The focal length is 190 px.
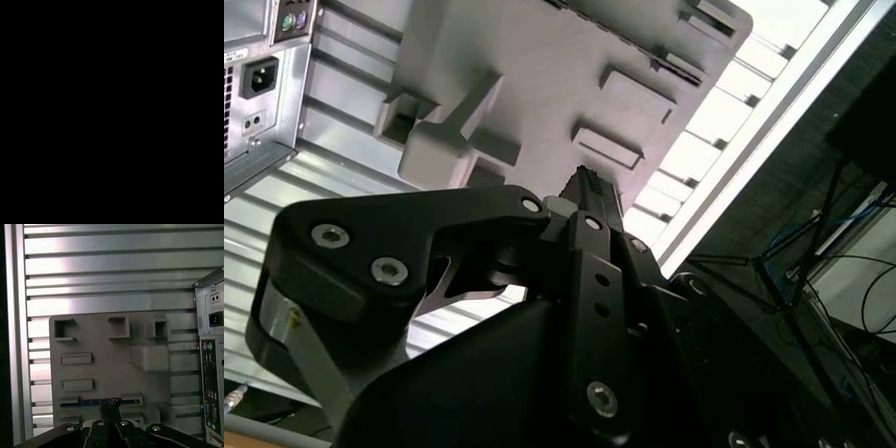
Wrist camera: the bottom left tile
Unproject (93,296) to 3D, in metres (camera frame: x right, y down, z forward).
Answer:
(-0.035, -0.074, 0.350)

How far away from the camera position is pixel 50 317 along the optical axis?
1.104 ft

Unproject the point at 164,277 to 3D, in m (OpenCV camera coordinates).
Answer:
(0.101, -0.113, 0.365)

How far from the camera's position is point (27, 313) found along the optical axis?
0.337 m

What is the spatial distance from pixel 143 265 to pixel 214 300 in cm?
14.0

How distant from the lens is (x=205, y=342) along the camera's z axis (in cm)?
33.9

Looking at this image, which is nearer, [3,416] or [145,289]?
[145,289]

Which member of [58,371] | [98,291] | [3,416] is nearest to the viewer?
[58,371]

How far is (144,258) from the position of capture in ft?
1.191

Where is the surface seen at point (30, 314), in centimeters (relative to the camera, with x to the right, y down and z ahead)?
(-15.4, -4.0, 33.7)

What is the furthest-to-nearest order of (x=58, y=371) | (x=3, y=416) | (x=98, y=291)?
(x=3, y=416) > (x=98, y=291) > (x=58, y=371)

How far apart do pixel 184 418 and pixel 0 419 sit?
1177 millimetres

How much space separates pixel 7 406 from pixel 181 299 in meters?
1.193

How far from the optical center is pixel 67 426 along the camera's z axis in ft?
0.338

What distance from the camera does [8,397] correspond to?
1102 mm

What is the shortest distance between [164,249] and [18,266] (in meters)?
0.286

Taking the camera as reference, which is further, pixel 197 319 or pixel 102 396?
pixel 197 319

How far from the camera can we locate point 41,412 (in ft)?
1.082

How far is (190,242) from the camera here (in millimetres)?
373

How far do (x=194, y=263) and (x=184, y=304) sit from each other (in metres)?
0.084

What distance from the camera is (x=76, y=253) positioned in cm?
35.1

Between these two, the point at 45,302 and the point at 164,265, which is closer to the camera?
the point at 45,302

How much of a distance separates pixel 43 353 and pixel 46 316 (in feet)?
0.231
